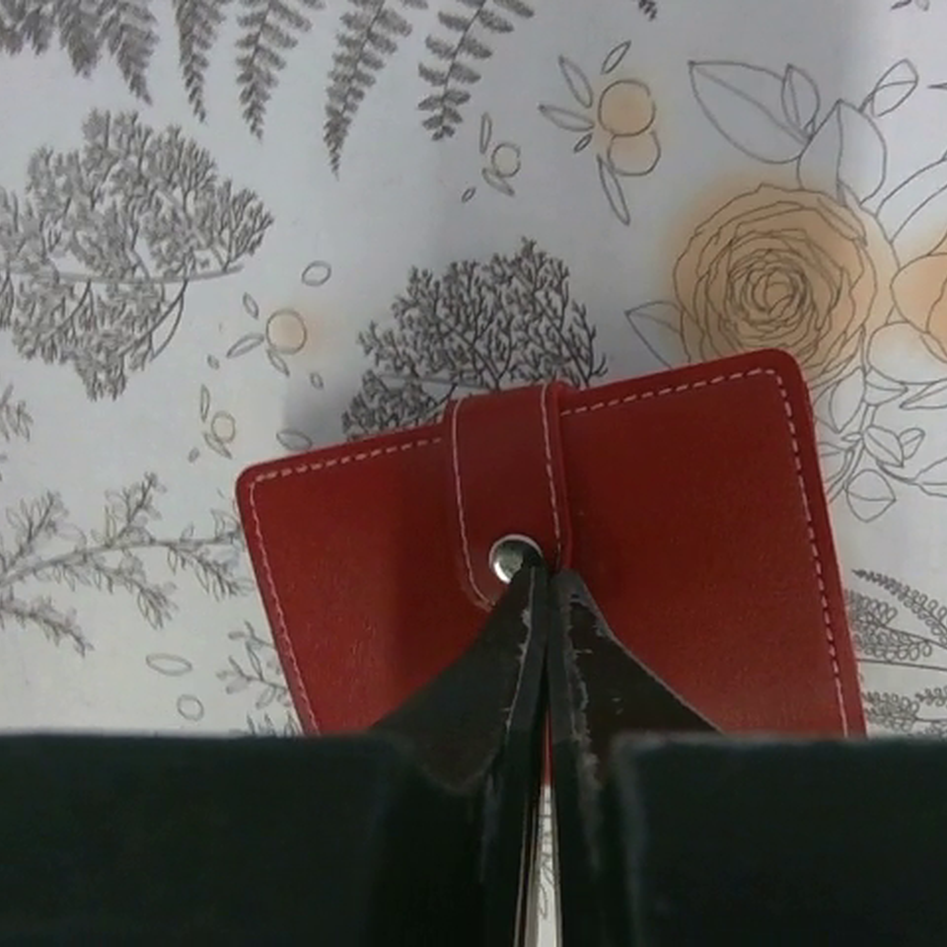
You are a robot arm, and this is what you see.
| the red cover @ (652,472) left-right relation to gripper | right |
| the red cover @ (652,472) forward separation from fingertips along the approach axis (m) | 0.014 |
